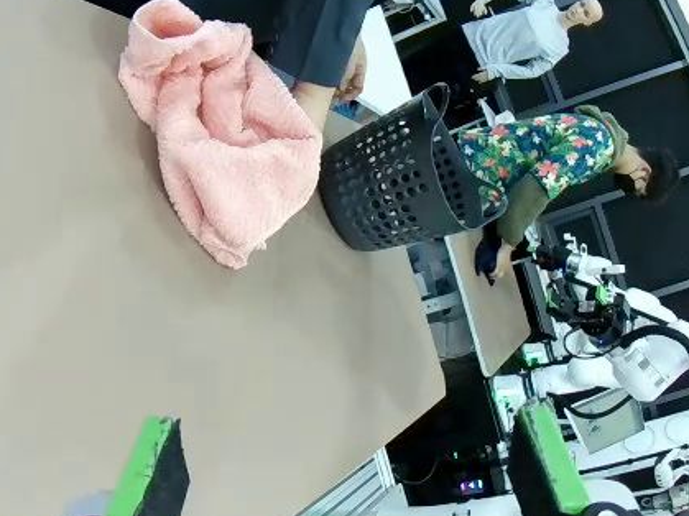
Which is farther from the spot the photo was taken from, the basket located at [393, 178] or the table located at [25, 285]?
The basket
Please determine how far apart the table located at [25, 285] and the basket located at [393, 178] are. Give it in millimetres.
Roughly 575 mm
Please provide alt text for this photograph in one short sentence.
A sideways view of a robotics workspace shows a pink towel and a dark basket on a table, with people and robotic arms nearby.
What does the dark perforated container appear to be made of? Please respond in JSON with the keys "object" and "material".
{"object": "dark perforated container", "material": "plastic"}
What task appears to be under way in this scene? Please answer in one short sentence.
The scene appears to show a robot being set up to handle laundry, such as moving a cloth into or out of a basket.
